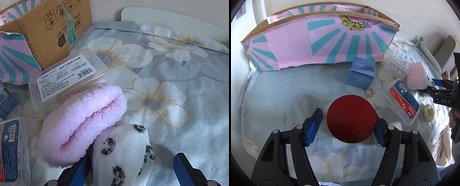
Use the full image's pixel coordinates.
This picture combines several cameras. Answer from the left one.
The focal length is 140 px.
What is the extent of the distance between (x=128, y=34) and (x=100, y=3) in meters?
0.085

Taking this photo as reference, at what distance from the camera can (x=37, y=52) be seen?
145 millimetres

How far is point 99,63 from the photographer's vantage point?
0.484ft

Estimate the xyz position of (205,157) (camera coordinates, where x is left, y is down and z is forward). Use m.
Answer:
(-0.087, 0.059, 0.105)

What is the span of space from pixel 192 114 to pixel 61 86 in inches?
5.39

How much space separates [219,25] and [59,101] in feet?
0.920

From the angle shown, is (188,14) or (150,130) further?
(188,14)

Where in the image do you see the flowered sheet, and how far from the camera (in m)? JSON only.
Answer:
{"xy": [200, 111], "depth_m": 0.134}

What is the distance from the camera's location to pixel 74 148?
92 mm

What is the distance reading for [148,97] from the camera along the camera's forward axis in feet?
0.492

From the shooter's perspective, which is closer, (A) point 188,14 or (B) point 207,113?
(B) point 207,113

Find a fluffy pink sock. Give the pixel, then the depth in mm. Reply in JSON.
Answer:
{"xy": [82, 123], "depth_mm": 97}

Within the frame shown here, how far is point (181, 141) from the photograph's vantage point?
0.117 m

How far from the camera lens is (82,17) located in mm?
226

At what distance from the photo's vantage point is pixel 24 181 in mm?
106

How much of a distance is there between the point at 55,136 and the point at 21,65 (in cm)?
12.5

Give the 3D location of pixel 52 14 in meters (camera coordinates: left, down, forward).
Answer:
(0.081, -0.103, 0.149)

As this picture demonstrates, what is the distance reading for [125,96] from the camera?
0.503 ft

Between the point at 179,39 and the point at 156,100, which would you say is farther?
the point at 179,39
